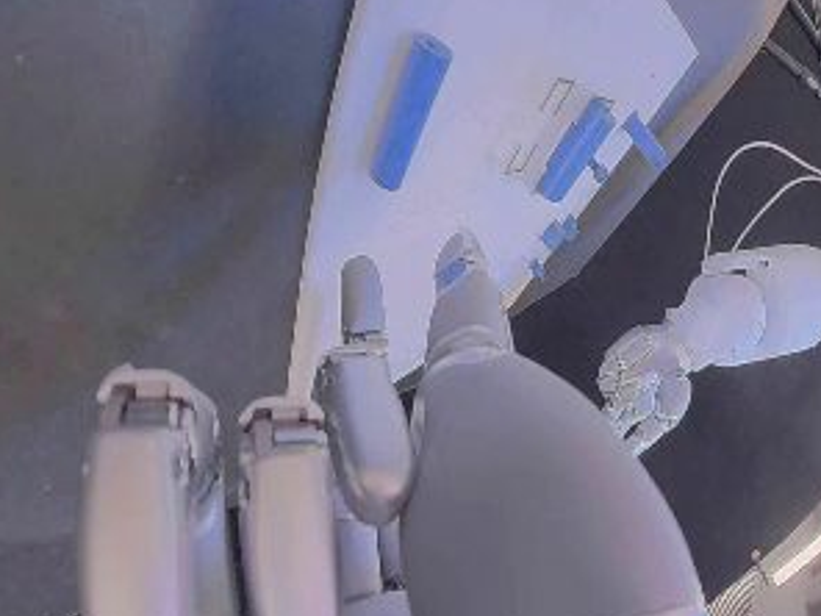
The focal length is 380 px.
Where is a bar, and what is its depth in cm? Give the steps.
Location: (411, 109)
Endpoints: (386, 186), (435, 41)
Size in pixels = sqrt((435 - 386)**2 + (186 - 41)**2) = 153 px
Physical size ~ 4.7 cm
Distance from the camera = focal length * physical size / size in pixels = 380 * 4.7 / 153 = 11.7 cm
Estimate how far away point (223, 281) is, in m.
0.141
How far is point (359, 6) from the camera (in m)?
0.091
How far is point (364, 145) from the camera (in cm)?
13.5
